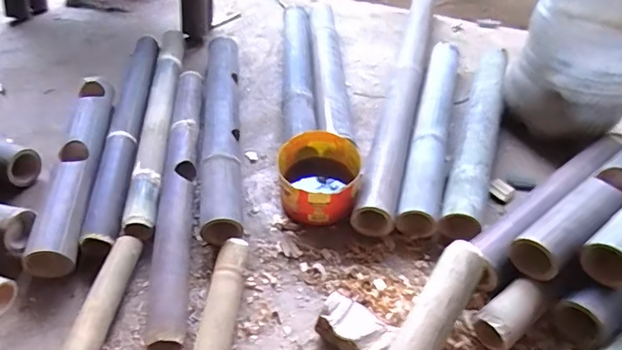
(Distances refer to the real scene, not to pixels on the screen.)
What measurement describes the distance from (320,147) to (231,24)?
537 mm

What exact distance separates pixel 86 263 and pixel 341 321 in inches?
16.65

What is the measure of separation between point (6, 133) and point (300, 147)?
0.69 metres

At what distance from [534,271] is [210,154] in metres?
0.57

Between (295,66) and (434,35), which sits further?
(434,35)

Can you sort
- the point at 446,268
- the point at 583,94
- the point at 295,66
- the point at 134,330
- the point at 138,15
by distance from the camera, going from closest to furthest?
the point at 446,268
the point at 134,330
the point at 583,94
the point at 295,66
the point at 138,15

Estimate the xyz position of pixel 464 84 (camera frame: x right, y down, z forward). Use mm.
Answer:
(363, -215, 1074)

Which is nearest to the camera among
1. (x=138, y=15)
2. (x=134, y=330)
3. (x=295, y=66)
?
(x=134, y=330)

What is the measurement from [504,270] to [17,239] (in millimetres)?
783

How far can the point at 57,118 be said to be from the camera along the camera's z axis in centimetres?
101.6

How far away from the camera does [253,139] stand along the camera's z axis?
3.121 ft

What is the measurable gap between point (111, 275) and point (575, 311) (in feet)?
2.25

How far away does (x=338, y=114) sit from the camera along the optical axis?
865 millimetres

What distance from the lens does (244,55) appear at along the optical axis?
110.4 centimetres

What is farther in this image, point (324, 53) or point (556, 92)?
point (324, 53)

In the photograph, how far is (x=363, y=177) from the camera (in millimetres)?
787

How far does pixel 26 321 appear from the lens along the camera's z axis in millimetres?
693

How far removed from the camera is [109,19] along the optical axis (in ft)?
4.35

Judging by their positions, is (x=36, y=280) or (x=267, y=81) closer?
(x=36, y=280)

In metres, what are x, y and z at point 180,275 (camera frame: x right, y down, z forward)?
(-0.195, 0.151, 0.678)

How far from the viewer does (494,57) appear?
1.00 m

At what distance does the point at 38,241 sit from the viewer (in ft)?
2.30

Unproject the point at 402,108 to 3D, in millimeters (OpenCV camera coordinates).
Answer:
(188, -138, 934)
